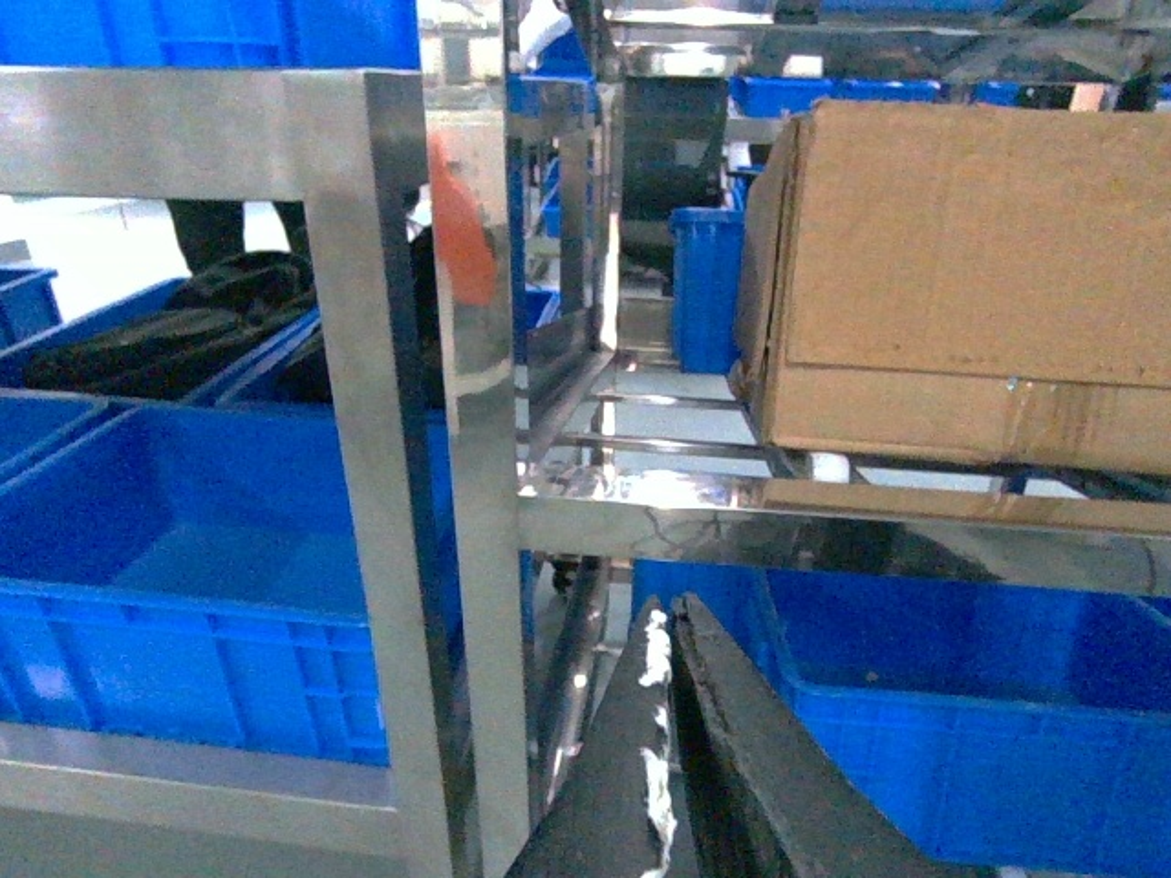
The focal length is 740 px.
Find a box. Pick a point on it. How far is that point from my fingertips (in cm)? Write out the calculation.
Where the fingertips would meet: at (667, 623), depth ≈ 10.0 cm
Box: at (957, 269), depth ≈ 42.0 cm
Forward = object depth - fingertip depth = 42.0 - 10.0 = 32.0 cm
Right of the fingertips ≈ 19.3 cm
Down from the fingertips ≈ -12.9 cm
Straight-line distance = √(forward² + right² + down²) = √(32.0² + 19.3² + (-12.9)²) = 39.5 cm
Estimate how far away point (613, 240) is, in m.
0.98
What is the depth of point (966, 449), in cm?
45.1
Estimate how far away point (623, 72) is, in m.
0.96
